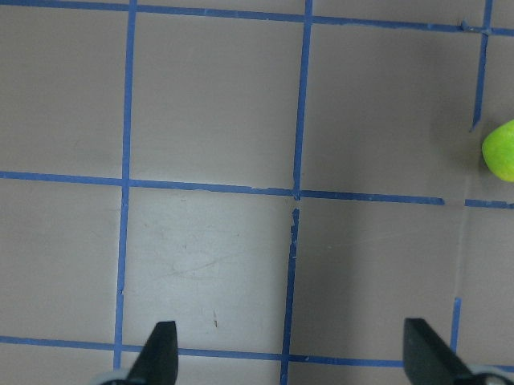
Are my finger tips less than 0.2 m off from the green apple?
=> no
